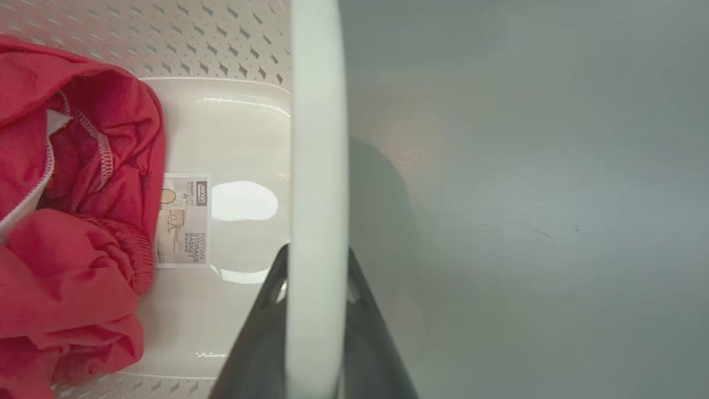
Estimate how far from the lens the spot at pixel (673, 95) is.
a) 26.2 centimetres
b) 13.0 centimetres
a)
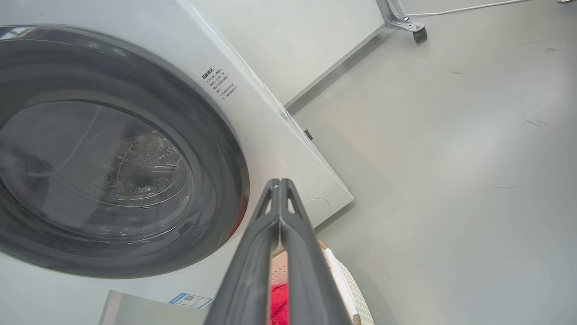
Estimate how far from the lens the spot at pixel (350, 54) is.
a) 24.4 centimetres
b) 48.3 centimetres
c) 12.3 centimetres
d) 95.8 centimetres
d)
